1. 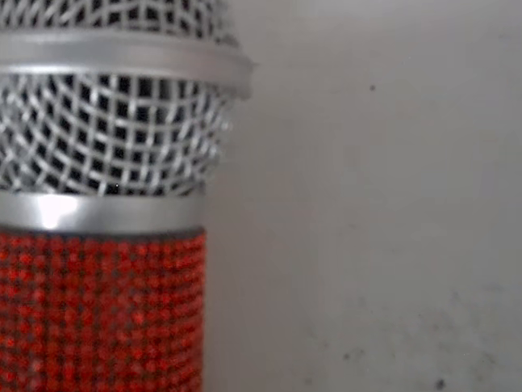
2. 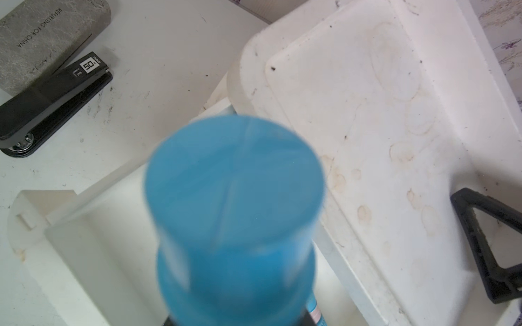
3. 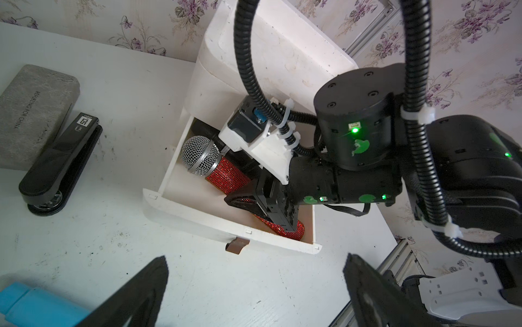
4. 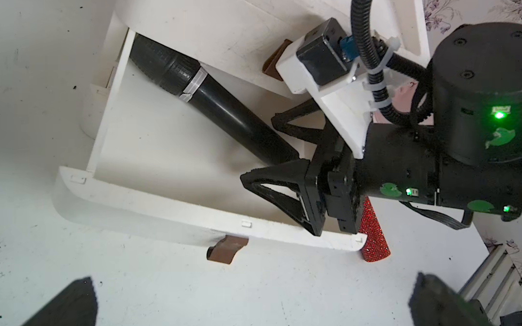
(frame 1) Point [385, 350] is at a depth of twelve centimetres.
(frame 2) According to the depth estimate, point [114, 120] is thirty-one centimetres from the camera.
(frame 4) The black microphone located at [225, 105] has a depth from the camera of thirty-one centimetres.
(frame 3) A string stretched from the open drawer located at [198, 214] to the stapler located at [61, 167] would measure twenty-one centimetres.
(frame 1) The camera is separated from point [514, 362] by thirteen centimetres.
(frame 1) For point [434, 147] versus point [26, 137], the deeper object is point [434, 147].
